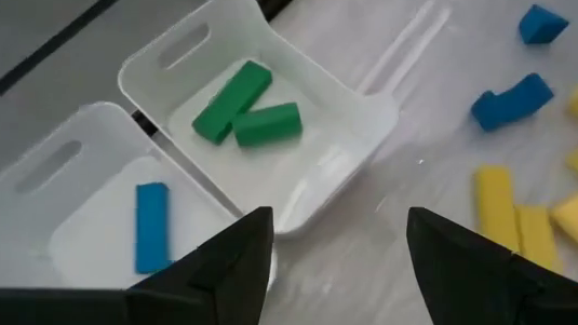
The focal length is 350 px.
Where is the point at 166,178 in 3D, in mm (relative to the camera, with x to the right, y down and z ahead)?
(-114, 15, 330)

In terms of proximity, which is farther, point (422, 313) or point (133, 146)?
point (133, 146)

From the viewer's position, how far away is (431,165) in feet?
1.061

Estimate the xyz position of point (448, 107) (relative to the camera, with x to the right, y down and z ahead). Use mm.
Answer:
(160, -55, 345)

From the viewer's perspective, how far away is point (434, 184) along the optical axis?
316mm

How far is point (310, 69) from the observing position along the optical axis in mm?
317

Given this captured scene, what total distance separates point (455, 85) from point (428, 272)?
1.044ft

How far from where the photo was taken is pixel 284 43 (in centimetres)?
32.0

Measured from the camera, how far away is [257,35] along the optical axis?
34.1 cm

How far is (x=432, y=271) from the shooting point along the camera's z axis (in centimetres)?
8.5

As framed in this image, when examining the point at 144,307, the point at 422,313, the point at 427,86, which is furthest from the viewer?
the point at 427,86

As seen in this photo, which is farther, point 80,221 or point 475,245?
point 80,221

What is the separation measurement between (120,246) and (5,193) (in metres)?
0.093

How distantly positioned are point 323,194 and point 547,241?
0.613ft

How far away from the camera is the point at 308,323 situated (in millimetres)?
279

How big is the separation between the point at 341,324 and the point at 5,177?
274 millimetres

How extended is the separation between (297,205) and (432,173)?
0.129 m

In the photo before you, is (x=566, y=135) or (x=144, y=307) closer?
(x=144, y=307)

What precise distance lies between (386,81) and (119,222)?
293 mm

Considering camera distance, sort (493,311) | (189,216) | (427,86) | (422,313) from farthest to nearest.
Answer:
(427,86) > (189,216) > (422,313) > (493,311)

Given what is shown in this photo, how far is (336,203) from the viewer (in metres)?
0.315

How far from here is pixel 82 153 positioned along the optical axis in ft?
0.955

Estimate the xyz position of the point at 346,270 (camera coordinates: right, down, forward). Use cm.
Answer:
(4.8, 9.1, 29.3)
